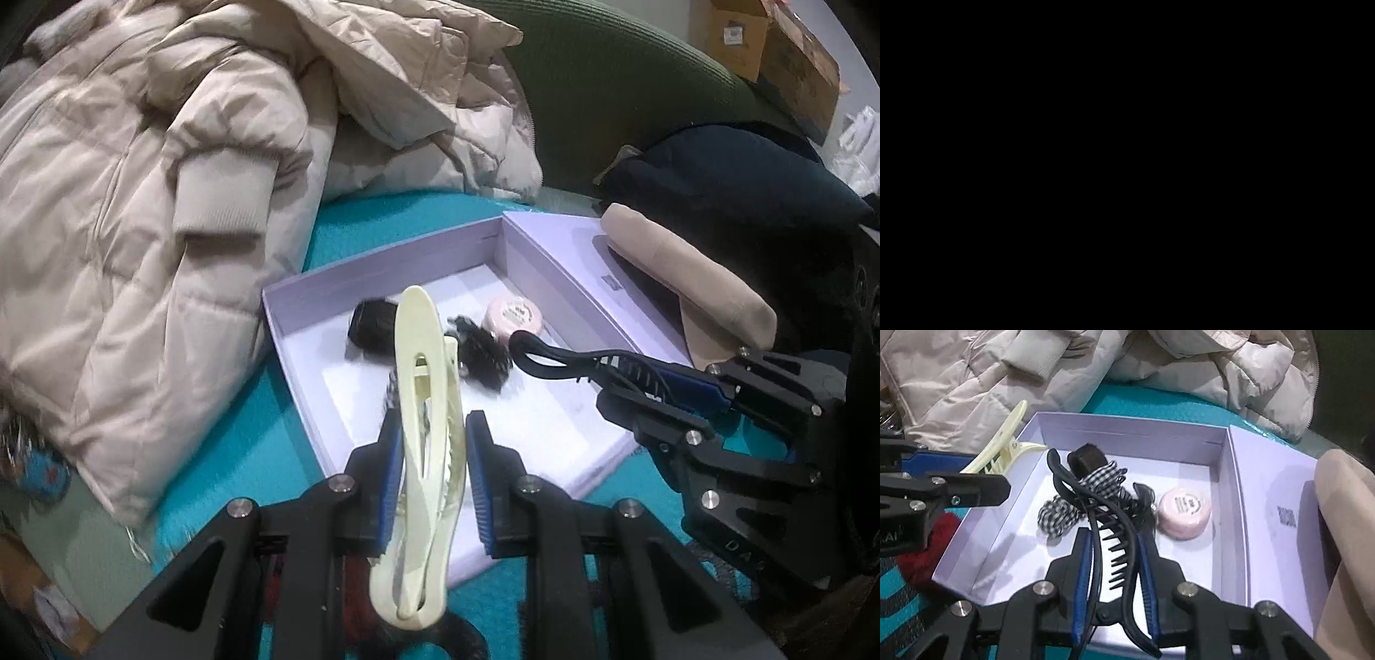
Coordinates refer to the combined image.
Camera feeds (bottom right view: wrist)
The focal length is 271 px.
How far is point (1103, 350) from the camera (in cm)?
31.5
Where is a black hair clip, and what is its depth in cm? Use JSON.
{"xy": [1117, 534], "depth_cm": 12.2}
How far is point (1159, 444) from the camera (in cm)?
30.7
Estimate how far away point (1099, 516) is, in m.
0.126
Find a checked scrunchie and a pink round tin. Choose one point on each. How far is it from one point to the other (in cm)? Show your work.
Checked scrunchie: at (1062, 513), depth ≈ 23.7 cm
Pink round tin: at (1185, 513), depth ≈ 23.7 cm
Gap in the image plane ≈ 11.1 cm
Depth gap = 23.7 − 23.7 = 0.0 cm
Straight-line distance = √(gap in the image plane² + depth gap²) = √(11.1² + 0.0²) = 11.1 cm
